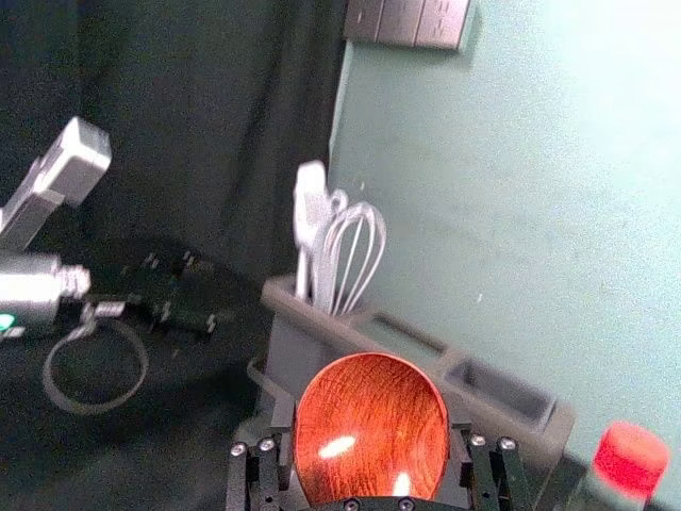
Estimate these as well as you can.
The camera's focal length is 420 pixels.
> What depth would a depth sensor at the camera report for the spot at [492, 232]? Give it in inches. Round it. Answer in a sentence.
From the viewpoint of this photo, the spot at [492, 232] is 31 inches away.
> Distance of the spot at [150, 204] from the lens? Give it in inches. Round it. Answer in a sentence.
Seen from the camera, the spot at [150, 204] lies at a depth of 32 inches.
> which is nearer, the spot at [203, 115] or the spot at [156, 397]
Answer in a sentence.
Of the spot at [203, 115] and the spot at [156, 397], nearest the camera position is the spot at [156, 397].
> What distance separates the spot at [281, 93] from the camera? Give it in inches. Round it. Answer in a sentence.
From where the picture was taken, the spot at [281, 93] is about 34 inches away.
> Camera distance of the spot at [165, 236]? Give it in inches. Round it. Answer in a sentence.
In this image, the depth of the spot at [165, 236] is roughly 34 inches.
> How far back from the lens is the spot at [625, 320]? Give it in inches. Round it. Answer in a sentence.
Looking through the camera, the spot at [625, 320] is about 27 inches away.
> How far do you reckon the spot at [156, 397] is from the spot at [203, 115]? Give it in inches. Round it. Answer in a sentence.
Measured point to point, the spot at [156, 397] and the spot at [203, 115] are 22 inches apart.
